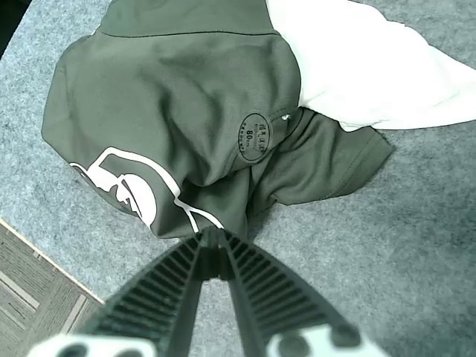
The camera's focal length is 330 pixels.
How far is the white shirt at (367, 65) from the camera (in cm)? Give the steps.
True span ≈ 12.5 cm
Edges: (299, 65), (467, 65)
Apparent span = 467 - 299 = 168 px
Distance = focal length · true span / apparent span = 330 · 12.5 / 168 = 24.6 cm
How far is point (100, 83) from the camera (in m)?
0.22
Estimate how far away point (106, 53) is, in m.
0.23
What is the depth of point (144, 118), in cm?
21.7
